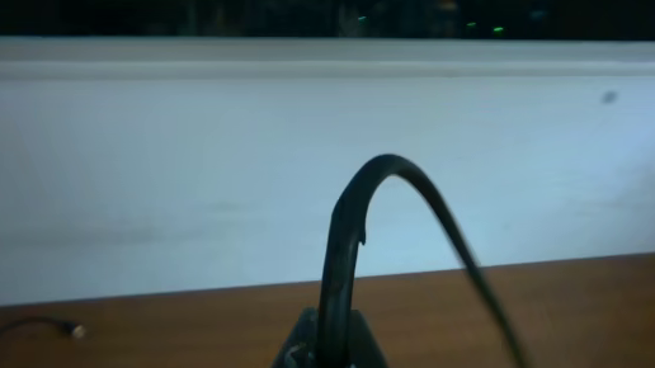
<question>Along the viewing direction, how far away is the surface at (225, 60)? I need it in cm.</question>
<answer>around 47.6 centimeters</answer>
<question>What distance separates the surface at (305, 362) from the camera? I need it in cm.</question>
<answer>around 6.8 centimeters</answer>
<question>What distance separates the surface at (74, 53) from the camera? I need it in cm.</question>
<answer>around 46.1 centimeters</answer>
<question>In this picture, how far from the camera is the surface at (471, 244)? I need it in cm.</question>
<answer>around 70.1 centimeters</answer>
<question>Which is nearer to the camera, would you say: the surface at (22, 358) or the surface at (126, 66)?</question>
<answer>the surface at (126, 66)</answer>
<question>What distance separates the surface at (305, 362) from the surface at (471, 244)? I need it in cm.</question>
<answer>around 68.5 centimeters</answer>
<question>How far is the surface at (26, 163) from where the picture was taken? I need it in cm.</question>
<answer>around 50.6 centimeters</answer>
